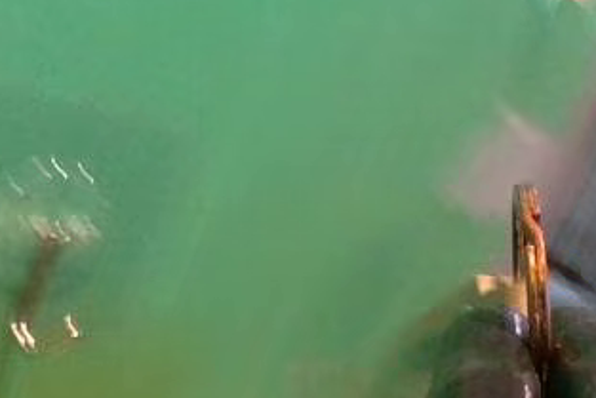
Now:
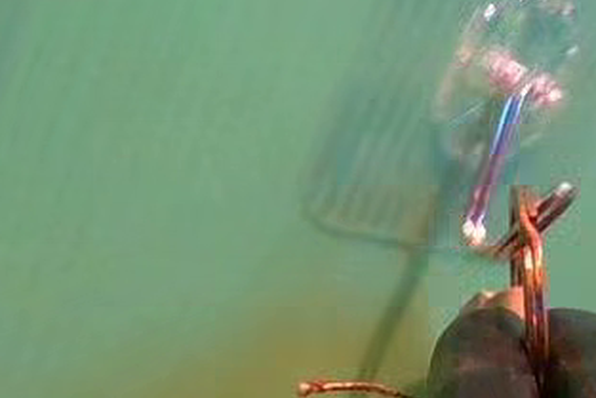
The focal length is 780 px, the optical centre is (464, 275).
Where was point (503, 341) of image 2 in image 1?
on the gripper
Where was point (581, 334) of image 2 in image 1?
on the gripper
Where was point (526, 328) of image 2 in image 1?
on the gripper
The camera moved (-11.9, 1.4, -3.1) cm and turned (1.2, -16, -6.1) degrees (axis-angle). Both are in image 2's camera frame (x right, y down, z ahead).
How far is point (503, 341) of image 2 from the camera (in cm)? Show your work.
In image 1: it moves with the camera, so can't triangulate
Depth: about 9.2 cm
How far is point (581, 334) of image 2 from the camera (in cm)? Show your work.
In image 1: it moves with the camera, so can't triangulate
Depth: about 9.3 cm
